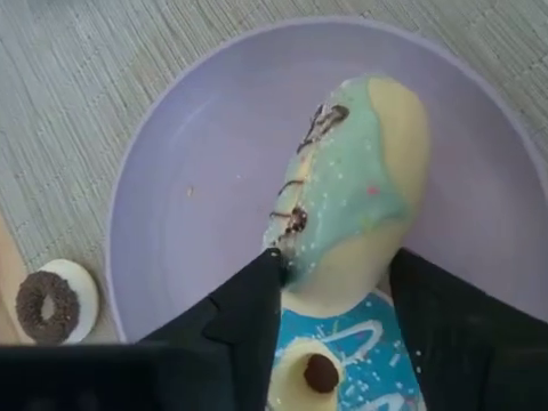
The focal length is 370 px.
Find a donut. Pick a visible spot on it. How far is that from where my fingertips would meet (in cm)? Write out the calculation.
Where the fingertips would meet: at (344, 271), depth: about 10.9 cm
Donut: at (59, 287), depth: about 20.9 cm
Ahead = object depth - fingertip depth = 20.9 - 10.9 = 10.0 cm
Right of the fingertips: about -15.1 cm
Down from the fingertips: about 2.7 cm
Straight-line distance = sqrt(ahead^2 + right^2 + down^2) = sqrt(10.0^2 + (-15.1)^2 + 2.7^2) = 18.3 cm
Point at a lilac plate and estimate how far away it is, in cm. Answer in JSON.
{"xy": [222, 131], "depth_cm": 19.0}
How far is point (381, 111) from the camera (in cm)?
9.6
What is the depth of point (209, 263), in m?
0.193
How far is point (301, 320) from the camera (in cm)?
14.5
